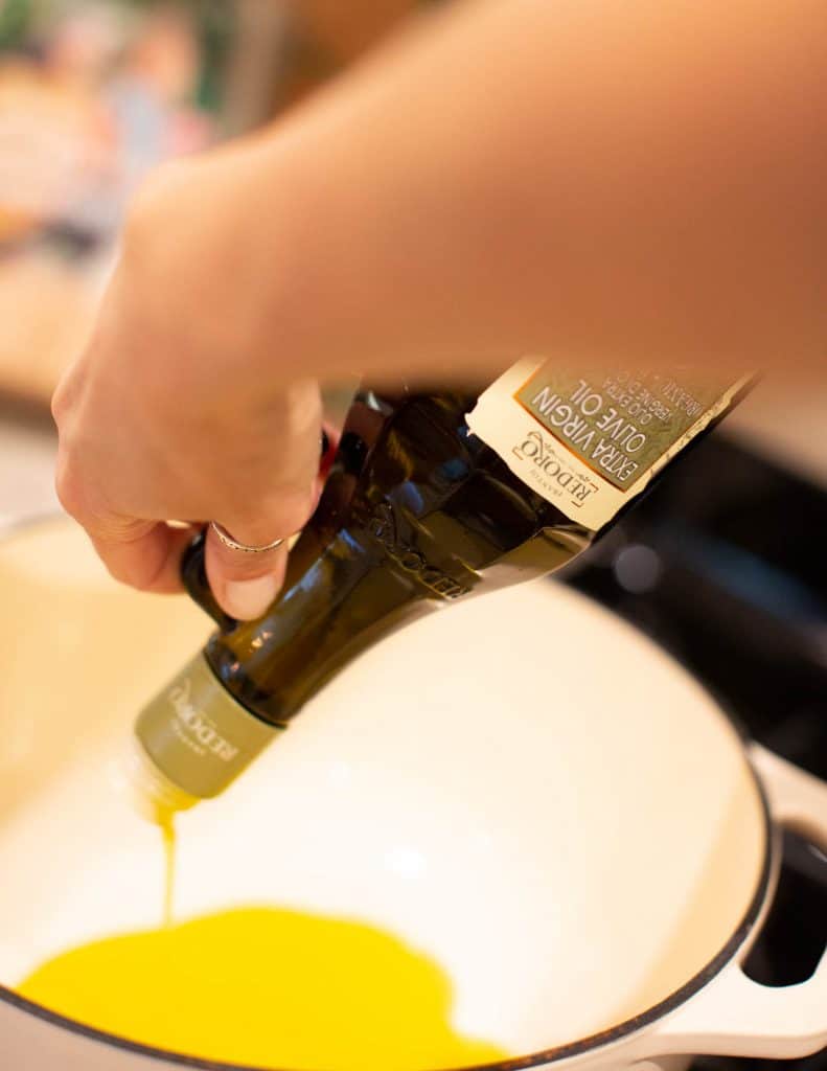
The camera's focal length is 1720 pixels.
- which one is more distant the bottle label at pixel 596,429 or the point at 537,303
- Checking the bottle label at pixel 596,429 against the point at 537,303, the farther from the camera turns out to be the bottle label at pixel 596,429.
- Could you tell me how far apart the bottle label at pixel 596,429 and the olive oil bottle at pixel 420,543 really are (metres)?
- The olive oil bottle at pixel 420,543 lies at a distance from the bottle label at pixel 596,429 of about 0.071 m.
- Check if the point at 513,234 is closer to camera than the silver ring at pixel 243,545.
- yes
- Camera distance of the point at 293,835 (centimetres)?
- The z-distance from the camera to the point at 293,835 is 68.3 cm.
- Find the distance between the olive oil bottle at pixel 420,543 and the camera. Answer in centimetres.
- The olive oil bottle at pixel 420,543 appears at a camera distance of 49.2 cm.
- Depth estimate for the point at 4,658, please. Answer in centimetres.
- The range from the camera to the point at 4,658 is 64.5 cm.
